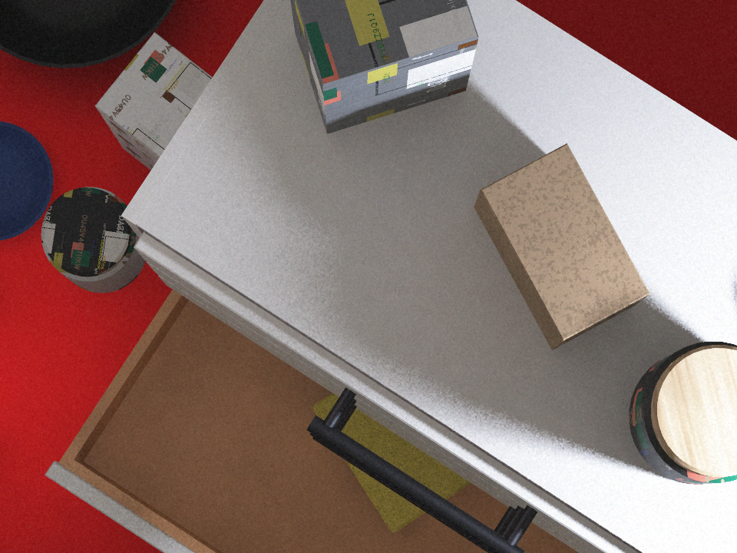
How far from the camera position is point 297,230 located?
1.477 m

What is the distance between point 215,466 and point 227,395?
5.3cm

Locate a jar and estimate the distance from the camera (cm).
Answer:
(91,240), 180.8 cm

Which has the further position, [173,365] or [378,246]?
[173,365]

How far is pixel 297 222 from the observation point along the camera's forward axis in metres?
1.477

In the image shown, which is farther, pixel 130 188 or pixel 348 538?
pixel 130 188

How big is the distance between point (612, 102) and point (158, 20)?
0.509 m

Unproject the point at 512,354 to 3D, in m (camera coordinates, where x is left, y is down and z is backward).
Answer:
(-0.087, 0.047, -1.470)

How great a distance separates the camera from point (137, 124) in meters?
1.732

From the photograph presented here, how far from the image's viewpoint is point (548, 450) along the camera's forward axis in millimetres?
1464

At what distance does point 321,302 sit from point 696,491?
0.253 m

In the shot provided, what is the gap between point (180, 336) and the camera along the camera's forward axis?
1822mm

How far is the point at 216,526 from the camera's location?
1808 millimetres

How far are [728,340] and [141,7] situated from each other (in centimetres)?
65.9

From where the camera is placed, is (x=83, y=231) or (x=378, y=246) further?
(x=83, y=231)

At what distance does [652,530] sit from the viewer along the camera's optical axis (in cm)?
146.0

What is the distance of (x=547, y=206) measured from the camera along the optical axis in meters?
1.396

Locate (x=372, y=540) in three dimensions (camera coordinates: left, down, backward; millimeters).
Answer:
(-3, 196, -1808)
